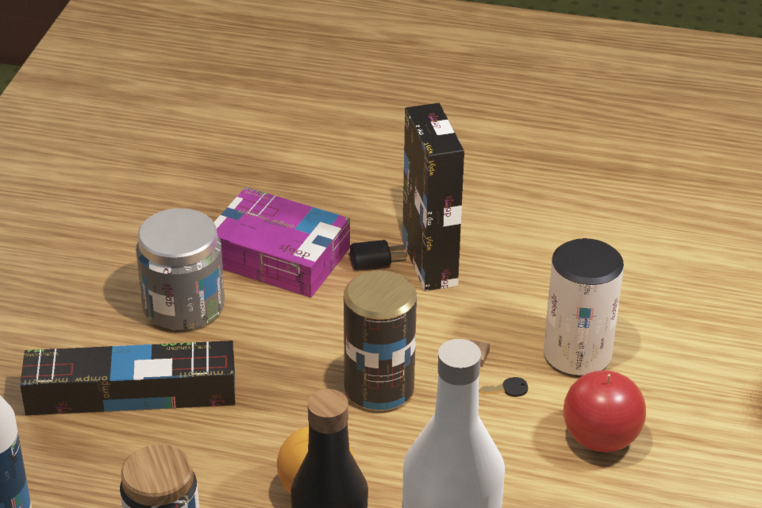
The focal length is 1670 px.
The true length of the jar at (180, 269), not its pixel size, is 0.1 m.
The jar at (180, 269) lies at roughly 1.6 m from the camera.
Measured point to point, the jar at (180, 269) and the charger at (374, 254) are 0.2 m apart.
